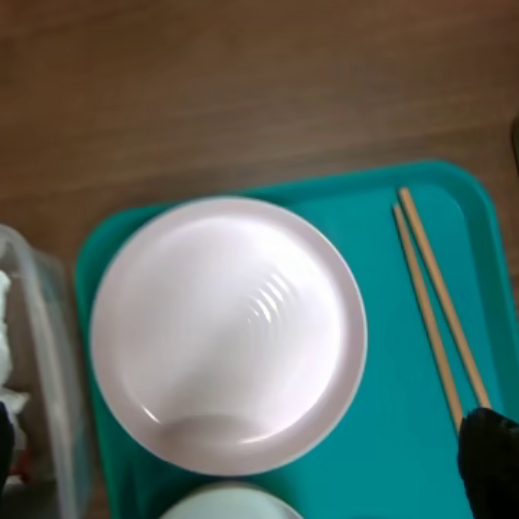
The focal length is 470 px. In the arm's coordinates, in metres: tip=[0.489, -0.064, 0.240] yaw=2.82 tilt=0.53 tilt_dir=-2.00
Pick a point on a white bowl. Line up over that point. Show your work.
White bowl: at (231, 330)
Going straight down, the gripper lands at: (214, 332)
Gap right in the image ≈ 0.012 m
Gap up in the image ≈ 0.001 m
Image right, in the arm's axes = (cos(yaw), sin(yaw)) = (cos(2.82), sin(2.82)) = (-0.949, 0.316)
Image up, in the arm's axes = (-sin(yaw), cos(yaw)) = (-0.316, -0.949)
Move = gap right · image right + gap up · image up = 0.012 · (-0.949, 0.316) + 0.001 · (-0.316, -0.949) = (-0.012, 0.003) m
New position = tip + move = (0.489, -0.064) + (-0.012, 0.003) = (0.477, -0.061) m
Length of the move = √((-0.012)² + 0.003²) = 0.012 m
Lined up already (within 0.02 m)? 0.012 < 0.02, so yes
